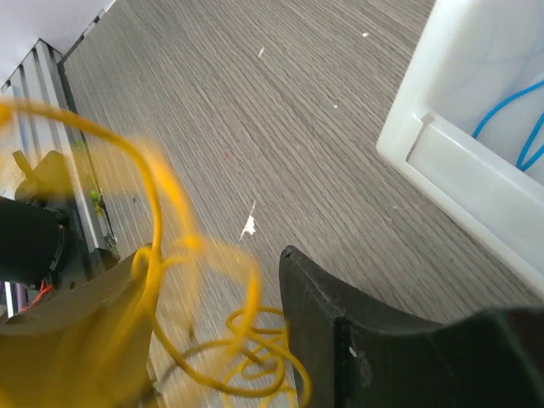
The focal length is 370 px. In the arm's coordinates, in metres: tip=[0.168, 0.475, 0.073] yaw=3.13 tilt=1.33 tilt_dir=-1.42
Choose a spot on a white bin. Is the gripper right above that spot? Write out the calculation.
White bin: at (480, 59)
Where the gripper would land: (280, 279)
Gap right in the image ~ 0.103 m
Gap up in the image ~ 0.052 m
Image right, in the arm's axes = (cos(yaw), sin(yaw)) = (cos(3.13), sin(3.13)) = (-1.000, 0.012)
Image up, in the arm's axes = (-sin(yaw), cos(yaw)) = (-0.012, -1.000)
Move = gap right * image right + gap up * image up = 0.103 * (-1.000, 0.012) + 0.052 * (-0.012, -1.000) = (-0.104, -0.051) m
New position = tip + move = (0.168, 0.475) + (-0.104, -0.051) = (0.064, 0.424) m
Length of the move = sqrt((-0.104)**2 + (-0.051)**2) = 0.116 m
Lined up (within 0.02 m)? 0.116 >= 0.02, so no
